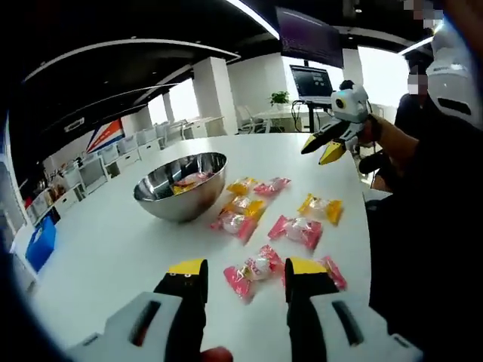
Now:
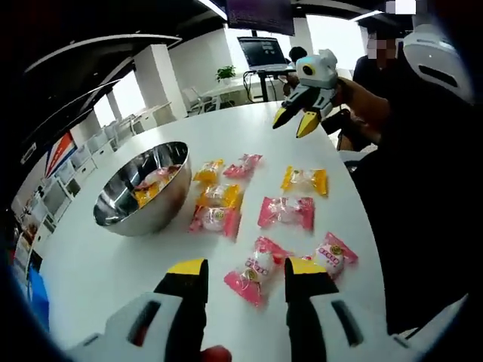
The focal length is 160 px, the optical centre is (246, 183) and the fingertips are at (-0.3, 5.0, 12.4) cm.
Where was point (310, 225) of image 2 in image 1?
[313, 246]
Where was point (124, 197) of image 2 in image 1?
[163, 188]
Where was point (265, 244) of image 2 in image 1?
[267, 252]
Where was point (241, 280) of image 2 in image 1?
[237, 275]
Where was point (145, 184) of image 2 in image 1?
[184, 182]
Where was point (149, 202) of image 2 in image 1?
[183, 193]
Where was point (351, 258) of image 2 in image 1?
[340, 282]
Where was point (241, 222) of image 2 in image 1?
[255, 231]
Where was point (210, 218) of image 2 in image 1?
[230, 221]
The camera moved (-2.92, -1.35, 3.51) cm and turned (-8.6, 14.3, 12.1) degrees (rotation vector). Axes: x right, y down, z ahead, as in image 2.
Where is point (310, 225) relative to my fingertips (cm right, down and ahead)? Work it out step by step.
In image 1: (313, 246)
Lens distortion: too large to triangulate
Depth ≈ 18.2 cm
Right of the camera ≈ 7.9 cm
Down from the camera ≈ 5.1 cm
Offset = (right, down, depth) − fingertips = (7.9, 5.1, 18.2) − (-0.3, 5.0, 12.4) = (8.2, 0.1, 5.8) cm
Between the fingers? no
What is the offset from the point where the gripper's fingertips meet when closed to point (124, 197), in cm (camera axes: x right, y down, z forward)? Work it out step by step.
In image 1: (163, 188)
Lens distortion: too large to triangulate
Depth ≈ 23.1 cm
Right of the camera ≈ -22.8 cm
Down from the camera ≈ 2.6 cm
Offset = (right, down, depth) − fingertips = (-22.8, 2.6, 23.1) − (-0.3, 5.0, 12.4) = (-22.5, -2.4, 10.7) cm
Between the fingers? no
